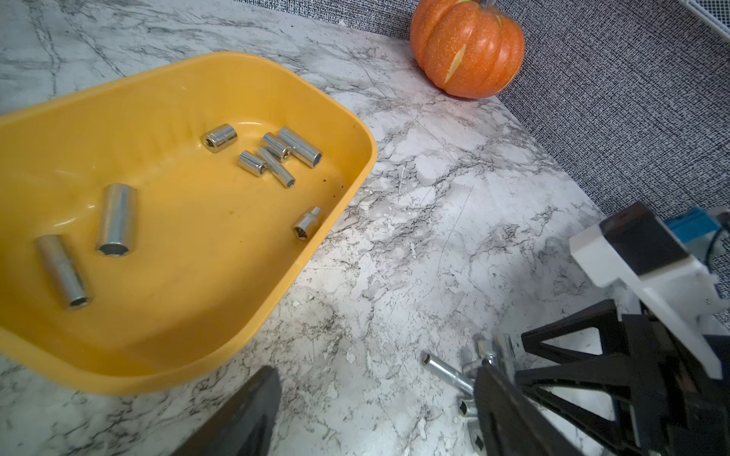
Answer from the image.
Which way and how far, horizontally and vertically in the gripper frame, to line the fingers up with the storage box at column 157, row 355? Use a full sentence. It's 0.124 metres to the left and 0.038 metres down in the gripper's frame.
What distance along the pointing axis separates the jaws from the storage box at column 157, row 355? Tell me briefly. 0.039 metres more.
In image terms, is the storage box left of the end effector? yep
